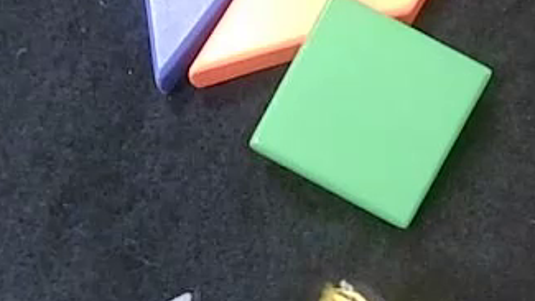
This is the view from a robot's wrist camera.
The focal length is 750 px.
Which way sideways should the green square move so that it sits halfway across the photo horizontally?

Left

is the green square too wide for a gripper opening of 20 millimeters? (Y/N)

Y

